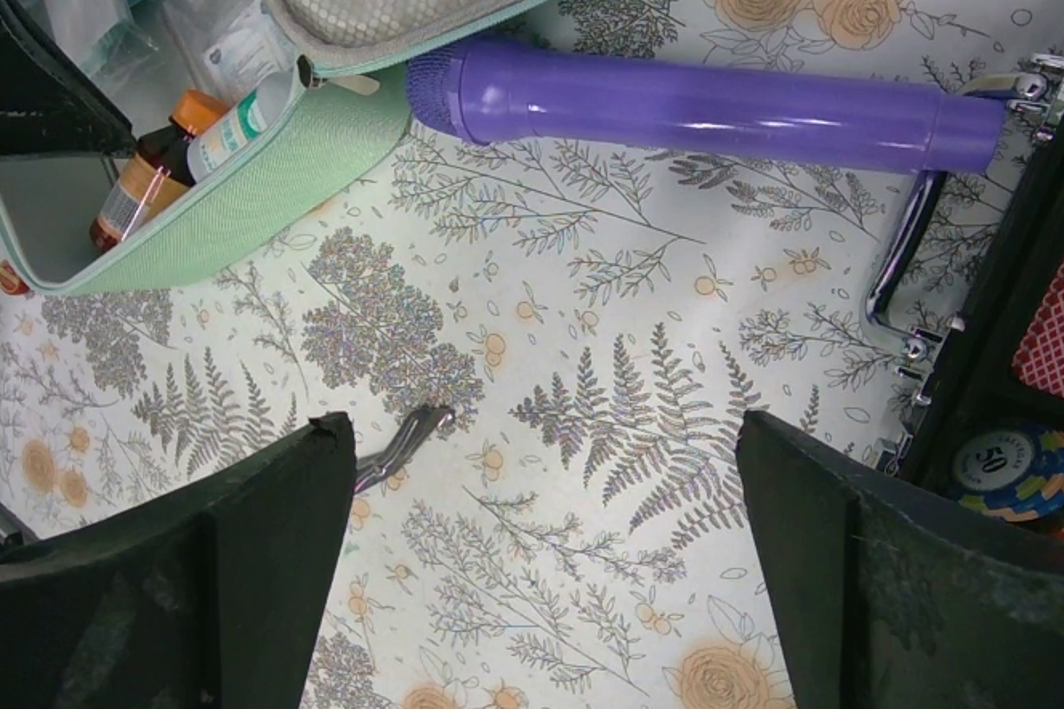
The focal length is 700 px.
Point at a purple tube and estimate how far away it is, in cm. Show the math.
Location: (511, 92)
Opposite edges: (408, 85), (1000, 125)
Size in the image = sqrt((1000 - 408)**2 + (125 - 85)**2) = 593 px
Actual size ~ 22.7 cm
Distance = focal length * actual size / size in the image = 700 * 22.7 / 593 = 26.8 cm
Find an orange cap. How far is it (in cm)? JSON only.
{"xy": [201, 108], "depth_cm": 36.5}
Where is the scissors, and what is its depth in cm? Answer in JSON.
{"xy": [427, 419], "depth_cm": 37.1}
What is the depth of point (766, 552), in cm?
13.0
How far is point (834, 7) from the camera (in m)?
0.274
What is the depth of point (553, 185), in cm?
32.9
